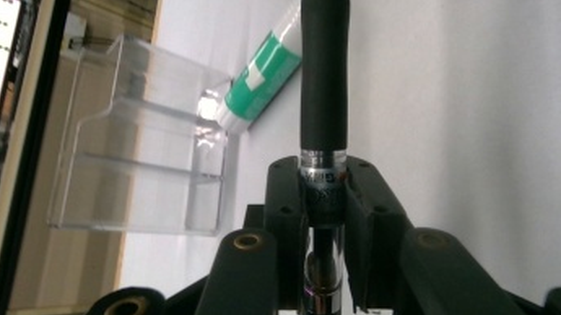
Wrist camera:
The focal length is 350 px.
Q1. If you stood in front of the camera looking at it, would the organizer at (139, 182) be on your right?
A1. yes

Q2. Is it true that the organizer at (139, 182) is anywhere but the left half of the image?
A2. no

